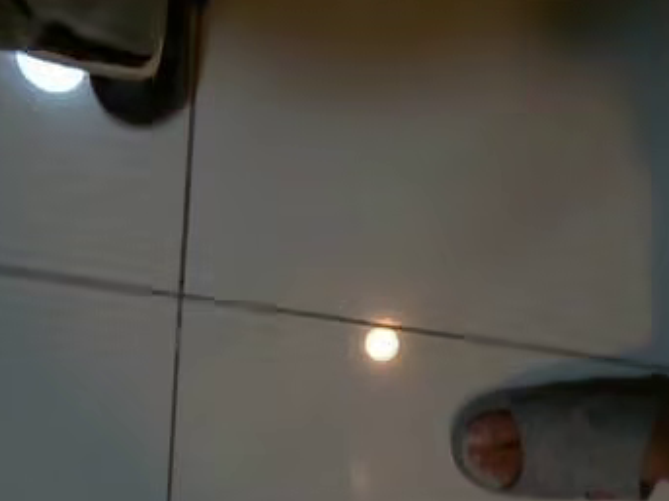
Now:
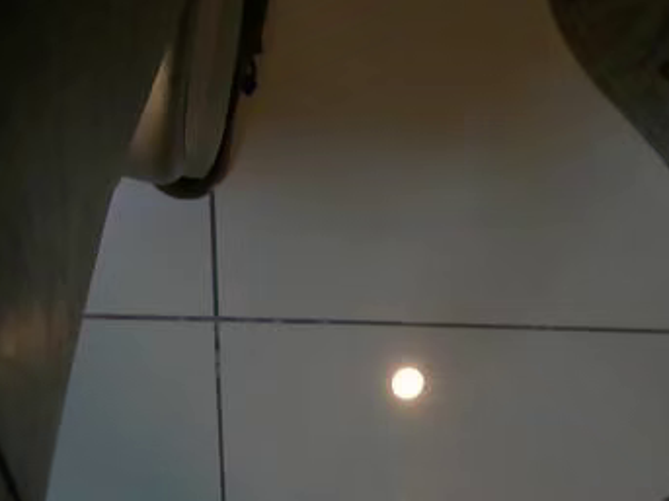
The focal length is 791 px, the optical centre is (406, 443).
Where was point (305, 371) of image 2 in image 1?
[264, 358]
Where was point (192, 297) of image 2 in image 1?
[157, 263]
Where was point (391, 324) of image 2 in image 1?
[355, 323]
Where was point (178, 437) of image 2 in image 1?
[129, 407]
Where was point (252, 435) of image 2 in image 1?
[205, 413]
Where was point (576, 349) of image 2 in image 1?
[536, 369]
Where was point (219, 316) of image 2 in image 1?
[183, 292]
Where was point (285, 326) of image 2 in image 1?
[249, 312]
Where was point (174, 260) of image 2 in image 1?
[142, 232]
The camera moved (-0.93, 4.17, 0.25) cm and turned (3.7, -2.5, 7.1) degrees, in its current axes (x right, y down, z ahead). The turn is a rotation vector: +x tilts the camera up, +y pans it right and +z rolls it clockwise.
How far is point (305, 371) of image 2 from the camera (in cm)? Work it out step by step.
Match in image 1: (264, 358)
Lens distortion: small
Corrected for the turn = (264, 358) rotated by (-3.7, 2.5, -7.1) degrees = (294, 426)
Shift in y = 426 - 371 = 55 px
Pixels from centre = 426 - 443 = -17 px
Depth = (focal length × move down - pixels from centre × move ahead) / shift = (791 × 4.17 - (-17) × 0.25) / 55 = (3298.47 - (-4.25)) / 55 = 3302.72 / 55 = 60.0 cm
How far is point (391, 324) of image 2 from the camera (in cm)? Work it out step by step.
Match in image 1: (355, 323)
Lens distortion: small
Corrected for the turn = (355, 323) rotated by (-3.7, 2.5, -7.1) degrees = (379, 380)
Shift in y = 380 - 324 = 56 px
Pixels from centre = 380 - 443 = -63 px
Depth = (focal length × move down - pixels from centre × move ahead) / shift = (791 × 4.17 - (-63) × 0.25) / 56 = (3298.47 - (-15.75)) / 56 = 3314.22 / 56 = 59.2 cm
